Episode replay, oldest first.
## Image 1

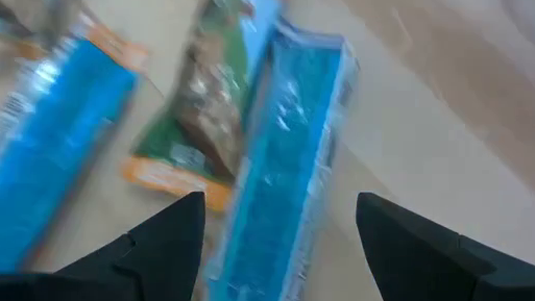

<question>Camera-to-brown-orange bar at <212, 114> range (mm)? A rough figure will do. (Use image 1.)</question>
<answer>125 mm</answer>
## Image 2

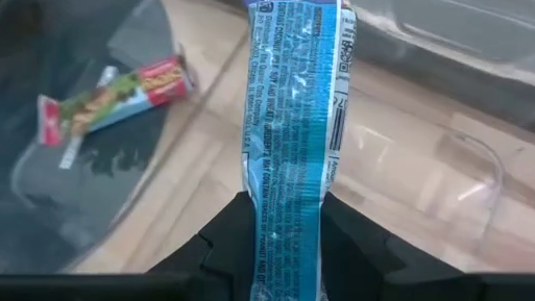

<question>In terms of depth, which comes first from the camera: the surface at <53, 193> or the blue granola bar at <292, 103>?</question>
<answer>the blue granola bar at <292, 103></answer>
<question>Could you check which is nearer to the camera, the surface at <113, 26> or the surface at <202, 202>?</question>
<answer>the surface at <202, 202></answer>
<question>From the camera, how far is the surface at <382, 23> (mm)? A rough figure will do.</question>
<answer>264 mm</answer>
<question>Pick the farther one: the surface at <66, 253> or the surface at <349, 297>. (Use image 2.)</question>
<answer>the surface at <66, 253></answer>
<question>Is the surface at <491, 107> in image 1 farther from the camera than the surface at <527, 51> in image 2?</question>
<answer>nope</answer>
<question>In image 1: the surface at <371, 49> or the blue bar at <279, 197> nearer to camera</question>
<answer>the blue bar at <279, 197></answer>
